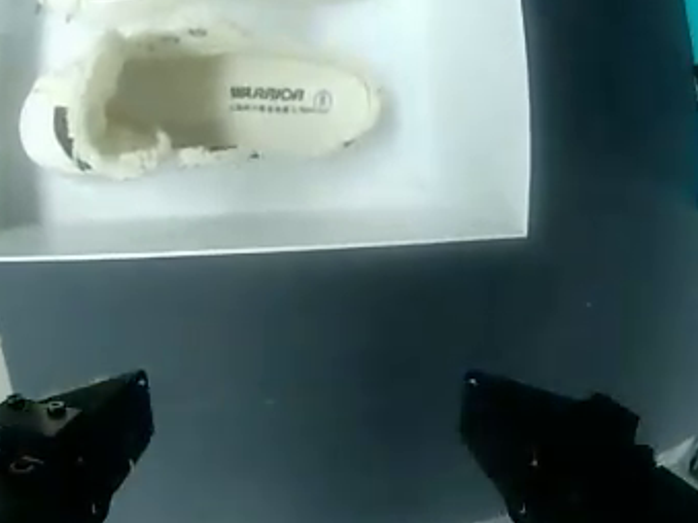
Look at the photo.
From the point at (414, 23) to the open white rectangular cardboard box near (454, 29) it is 40 mm.
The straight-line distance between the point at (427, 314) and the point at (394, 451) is 133 mm.
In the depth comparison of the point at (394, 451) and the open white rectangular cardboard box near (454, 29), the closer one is the open white rectangular cardboard box near (454, 29).
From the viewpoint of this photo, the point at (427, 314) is 366 mm away.
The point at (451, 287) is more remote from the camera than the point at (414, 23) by 65 mm.
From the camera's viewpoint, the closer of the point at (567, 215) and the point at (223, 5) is the point at (223, 5).
